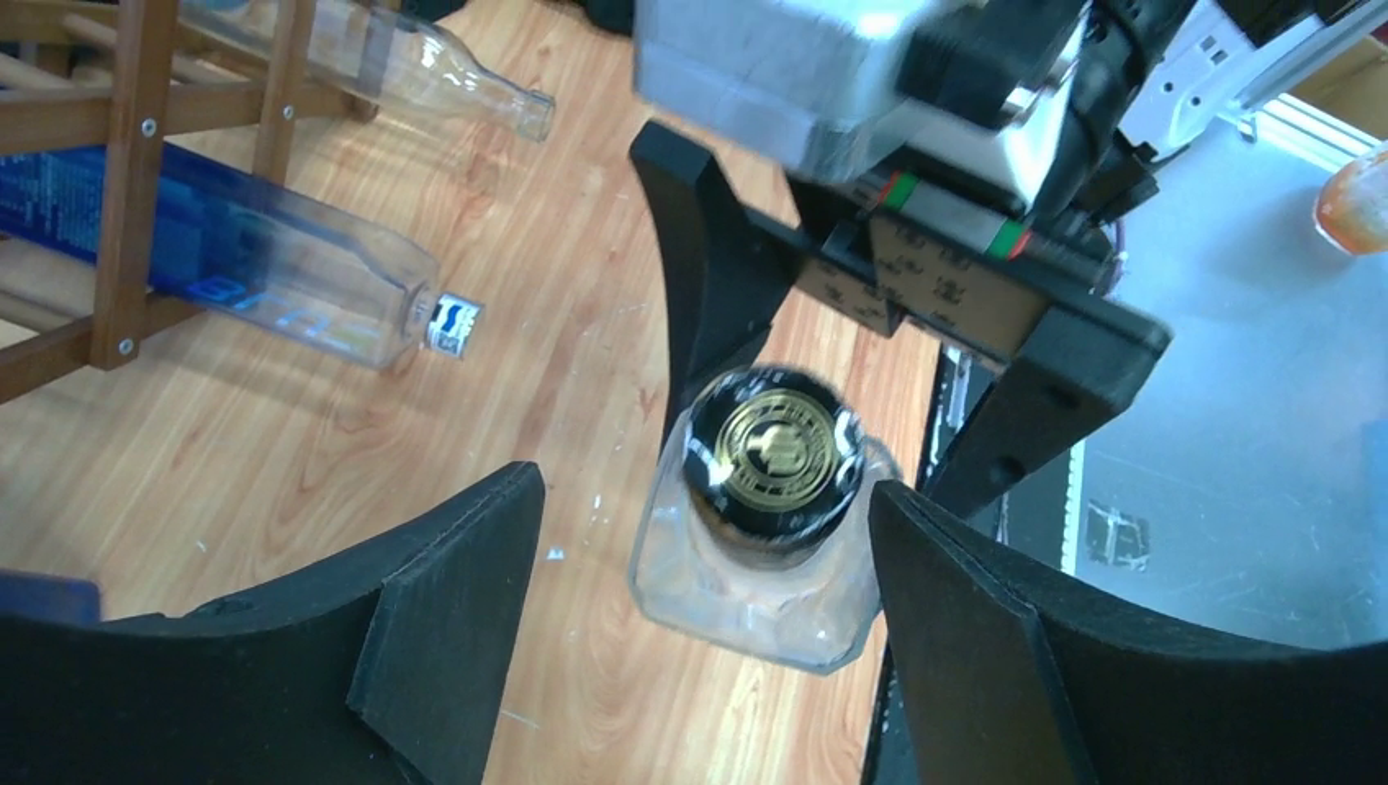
To push the black cap at <773, 440> toward the bottle at <262, 254>, should I put my hand on the left or right side of the black cap at <773, 440>, as seen from the camera?
right
If the bottle at <262, 254> had been mistakenly moved to exactly where the black cap at <773, 440> is, which way would it need to go back in the image, left or right?
left
With +z pointing forward from the camera, does the black cap at <773, 440> have the lesser z coordinate compared with the bottle at <262, 254>?
yes
Is `depth(the bottle at <262, 254>) - depth(the black cap at <773, 440>)` negative or positive?
positive
